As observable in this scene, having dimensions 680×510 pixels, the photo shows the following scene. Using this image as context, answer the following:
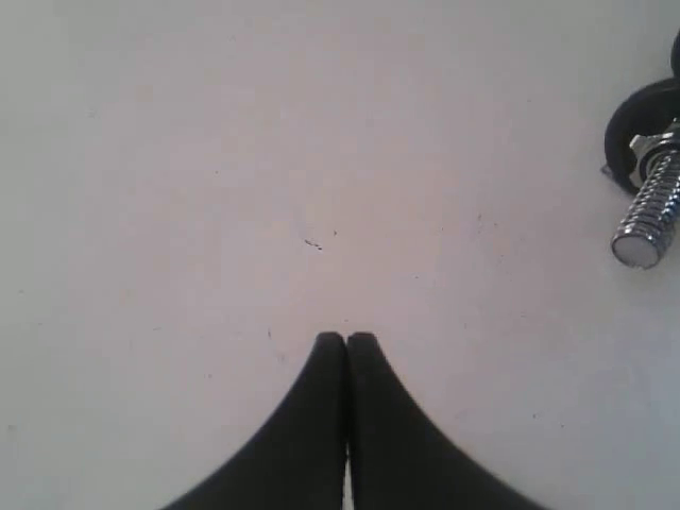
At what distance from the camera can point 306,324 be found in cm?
27.1

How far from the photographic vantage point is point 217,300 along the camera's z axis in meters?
0.287

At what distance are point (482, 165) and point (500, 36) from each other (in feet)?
0.723

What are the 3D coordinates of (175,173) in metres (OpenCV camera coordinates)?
(-0.116, -0.041, 0.376)

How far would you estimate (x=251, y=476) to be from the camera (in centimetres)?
7.0

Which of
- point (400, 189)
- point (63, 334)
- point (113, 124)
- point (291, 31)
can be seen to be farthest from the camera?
point (291, 31)

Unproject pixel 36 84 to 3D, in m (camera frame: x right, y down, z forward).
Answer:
(-0.278, -0.136, 0.487)

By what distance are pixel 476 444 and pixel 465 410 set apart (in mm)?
15

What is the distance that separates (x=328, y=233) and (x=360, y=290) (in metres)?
0.051

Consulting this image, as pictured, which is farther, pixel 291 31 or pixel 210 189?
pixel 291 31

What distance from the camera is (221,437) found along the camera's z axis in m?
0.230

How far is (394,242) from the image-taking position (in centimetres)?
31.3

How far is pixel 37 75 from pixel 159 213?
0.870 feet

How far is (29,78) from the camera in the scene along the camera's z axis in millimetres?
497

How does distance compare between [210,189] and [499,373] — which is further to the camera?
[210,189]

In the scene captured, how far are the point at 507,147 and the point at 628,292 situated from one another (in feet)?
0.472

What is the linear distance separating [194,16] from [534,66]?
366mm

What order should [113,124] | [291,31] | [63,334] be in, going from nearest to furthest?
[63,334]
[113,124]
[291,31]

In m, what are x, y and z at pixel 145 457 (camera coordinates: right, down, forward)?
(-0.083, 0.097, 0.226)

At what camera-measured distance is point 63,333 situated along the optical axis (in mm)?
276

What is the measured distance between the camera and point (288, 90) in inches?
18.09

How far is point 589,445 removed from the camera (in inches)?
8.64

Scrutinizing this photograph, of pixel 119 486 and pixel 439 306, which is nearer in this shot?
pixel 119 486
